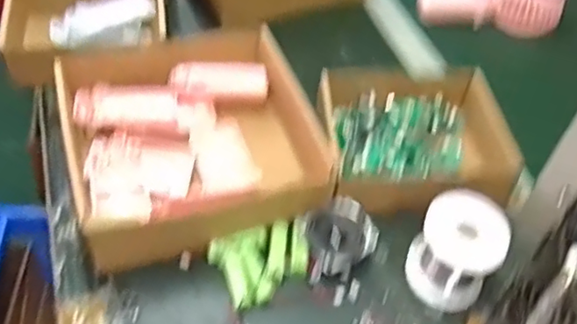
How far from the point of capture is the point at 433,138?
0.596 m

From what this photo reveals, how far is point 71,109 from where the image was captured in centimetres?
56.8

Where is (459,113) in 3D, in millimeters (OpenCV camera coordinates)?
(173, -49, 614)

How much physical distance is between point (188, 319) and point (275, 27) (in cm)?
35.9

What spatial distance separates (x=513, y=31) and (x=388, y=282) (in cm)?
43.4

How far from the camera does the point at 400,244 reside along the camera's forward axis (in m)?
0.518

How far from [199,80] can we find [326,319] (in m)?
0.259

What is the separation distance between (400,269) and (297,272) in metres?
0.088

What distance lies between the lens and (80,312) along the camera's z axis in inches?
18.40

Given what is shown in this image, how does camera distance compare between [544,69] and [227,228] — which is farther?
[544,69]

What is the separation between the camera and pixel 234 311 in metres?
0.473

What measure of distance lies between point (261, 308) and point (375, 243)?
0.109m

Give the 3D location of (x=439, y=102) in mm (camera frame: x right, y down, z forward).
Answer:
(155, -61, 619)

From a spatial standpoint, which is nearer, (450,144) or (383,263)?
(383,263)

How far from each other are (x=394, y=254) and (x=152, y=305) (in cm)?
20.4

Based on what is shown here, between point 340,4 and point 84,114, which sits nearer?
point 84,114

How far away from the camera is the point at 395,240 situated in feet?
1.701

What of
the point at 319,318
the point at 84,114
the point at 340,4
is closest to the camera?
the point at 319,318

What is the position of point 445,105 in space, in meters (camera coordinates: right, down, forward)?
(0.160, -0.058, 0.617)

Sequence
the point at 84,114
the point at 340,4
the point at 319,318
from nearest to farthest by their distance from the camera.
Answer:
the point at 319,318 < the point at 84,114 < the point at 340,4

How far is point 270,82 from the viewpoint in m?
0.596

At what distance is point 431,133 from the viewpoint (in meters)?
0.598

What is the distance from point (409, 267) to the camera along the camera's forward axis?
51.2cm
